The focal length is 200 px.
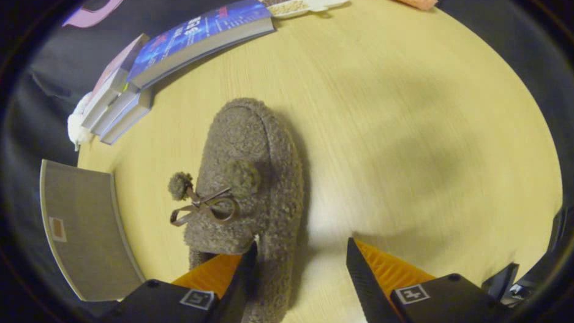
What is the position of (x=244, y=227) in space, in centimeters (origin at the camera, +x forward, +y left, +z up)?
(12.0, 2.8, -4.7)

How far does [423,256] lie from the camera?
13.8 cm

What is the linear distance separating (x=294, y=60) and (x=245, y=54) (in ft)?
0.28

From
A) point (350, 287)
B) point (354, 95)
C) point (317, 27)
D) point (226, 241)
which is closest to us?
point (226, 241)

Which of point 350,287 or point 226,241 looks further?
point 350,287

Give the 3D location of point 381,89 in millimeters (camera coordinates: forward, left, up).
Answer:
(192, -103, 93)

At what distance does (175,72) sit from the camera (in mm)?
304

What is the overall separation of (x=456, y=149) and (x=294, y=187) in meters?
0.17

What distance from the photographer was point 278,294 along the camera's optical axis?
0.11 meters

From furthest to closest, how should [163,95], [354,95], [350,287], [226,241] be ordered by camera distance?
[163,95]
[354,95]
[350,287]
[226,241]

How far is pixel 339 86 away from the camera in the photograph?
206 millimetres

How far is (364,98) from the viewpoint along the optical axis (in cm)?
19.5

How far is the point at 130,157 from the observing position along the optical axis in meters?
0.28

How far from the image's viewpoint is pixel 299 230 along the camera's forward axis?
17.6 cm

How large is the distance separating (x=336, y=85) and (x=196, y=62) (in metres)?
0.25

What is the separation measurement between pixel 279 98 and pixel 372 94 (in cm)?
10.4

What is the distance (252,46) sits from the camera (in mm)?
261

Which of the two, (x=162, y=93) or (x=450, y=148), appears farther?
(x=162, y=93)

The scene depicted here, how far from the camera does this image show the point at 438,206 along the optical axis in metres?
0.15

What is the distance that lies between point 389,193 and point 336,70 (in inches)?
6.71

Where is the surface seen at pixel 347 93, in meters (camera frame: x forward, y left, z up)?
(0.202, -0.065, 0.086)

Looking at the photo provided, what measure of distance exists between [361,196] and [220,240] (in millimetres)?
126

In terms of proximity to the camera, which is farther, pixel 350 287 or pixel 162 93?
pixel 162 93
